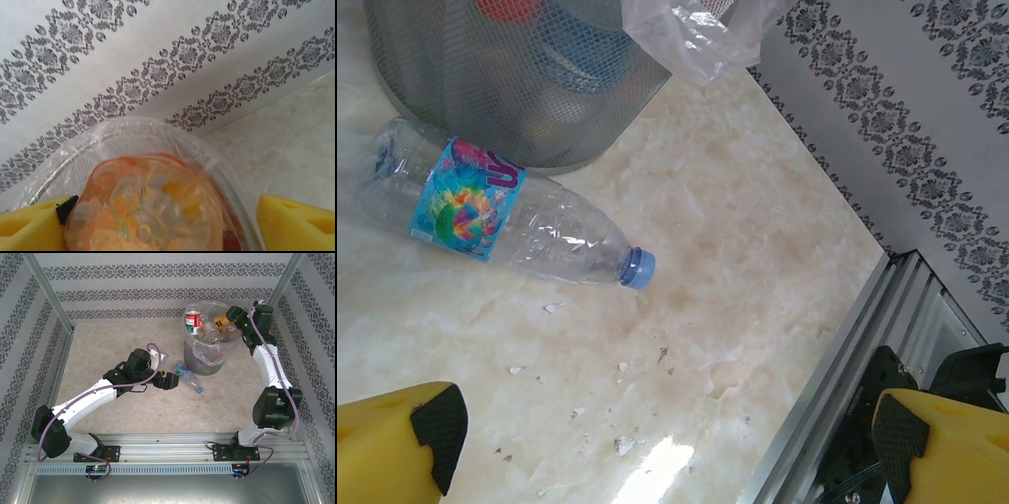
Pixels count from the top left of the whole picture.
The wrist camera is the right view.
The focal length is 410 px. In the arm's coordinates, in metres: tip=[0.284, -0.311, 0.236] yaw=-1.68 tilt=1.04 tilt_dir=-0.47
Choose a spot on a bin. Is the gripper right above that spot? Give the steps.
Bin: at (495, 95)
Where the gripper would land: (489, 445)
Error right in the image ~ -0.052 m
Error up in the image ~ 0.198 m
Image right, in the arm's axes = (cos(yaw), sin(yaw)) = (cos(-1.68), sin(-1.68)) = (-0.109, -0.994)
Image up, in the arm's axes = (-sin(yaw), cos(yaw)) = (0.994, -0.109)
Move = error right * image right + error up * image up = -0.052 * (-0.109, -0.994) + 0.198 * (0.994, -0.109) = (0.202, 0.030) m
Goal = tip + move = (0.284, -0.311) + (0.202, 0.030) = (0.486, -0.281) m
Length of the move = sqrt(0.202**2 + 0.030**2) = 0.204 m
Lined up (within 0.02 m)? 0.204 >= 0.02, so no
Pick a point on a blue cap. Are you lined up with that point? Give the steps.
Blue cap: at (639, 269)
Where the gripper would land: (489, 445)
Error right in the image ~ 0.075 m
Error up in the image ~ 0.124 m
Image right, in the arm's axes = (cos(yaw), sin(yaw)) = (cos(-1.68), sin(-1.68)) = (-0.109, -0.994)
Image up, in the arm's axes = (-sin(yaw), cos(yaw)) = (0.994, -0.109)
Move = error right * image right + error up * image up = 0.075 * (-0.109, -0.994) + 0.124 * (0.994, -0.109) = (0.115, -0.088) m
Goal = tip + move = (0.284, -0.311) + (0.115, -0.088) = (0.399, -0.399) m
Length of the move = sqrt(0.115**2 + (-0.088)**2) = 0.145 m
Lined up (within 0.02 m)? 0.145 >= 0.02, so no
